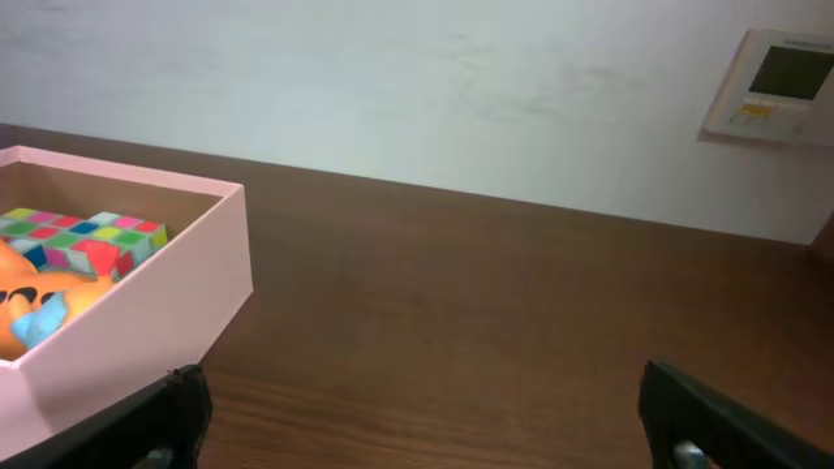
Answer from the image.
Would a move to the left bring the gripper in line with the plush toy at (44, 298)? Yes
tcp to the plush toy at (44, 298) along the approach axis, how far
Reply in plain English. Depth-wise, along the approach, the plush toy at (44, 298) lies in front of the fingers by 132 millimeters.
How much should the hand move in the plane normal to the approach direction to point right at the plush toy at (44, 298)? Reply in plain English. To line the gripper up with the plush toy at (44, 298) in its own frame, it should move 215 millimeters left and 65 millimeters down.
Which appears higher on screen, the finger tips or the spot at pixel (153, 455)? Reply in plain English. The finger tips are higher in the photo.
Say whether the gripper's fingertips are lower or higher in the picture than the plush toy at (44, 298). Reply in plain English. The gripper's fingertips are lower in the picture.
